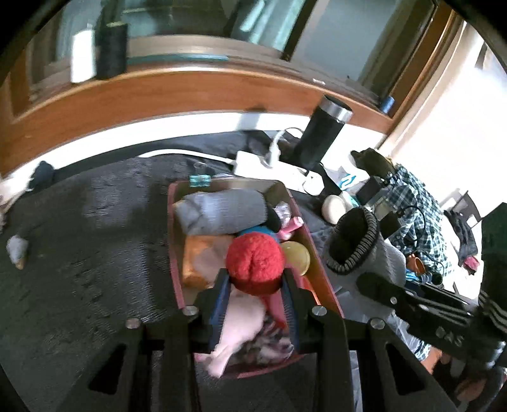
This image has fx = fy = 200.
the red fuzzy ball near 254,260 how wide -> Best guess: 3.4 cm.
